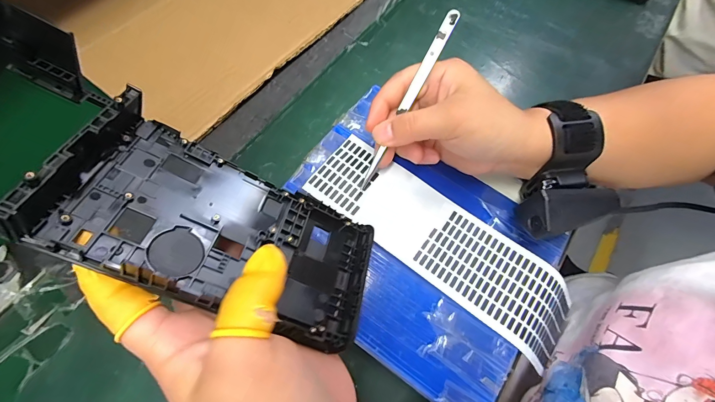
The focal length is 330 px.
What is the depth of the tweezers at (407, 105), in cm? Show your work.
Opposite edges: (456, 10), (361, 187)
Actual size parallel to the image plane: about 14.7 cm
Size in the image = sqrt((456 - 361)^2 + (187 - 10)^2) = 201 px
Depth = focal length * actual size / size in the image = 330 * 14.7 / 201 = 24.1 cm
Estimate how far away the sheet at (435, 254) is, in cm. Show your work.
Opposite edges: (332, 153), (559, 331)
Actual size parallel to the image plane: about 21.8 cm
Size in the image = sqrt((559 - 332)^2 + (331 - 153)^2) = 288 px
Depth = focal length * actual size / size in the image = 330 * 21.8 / 288 = 25.0 cm
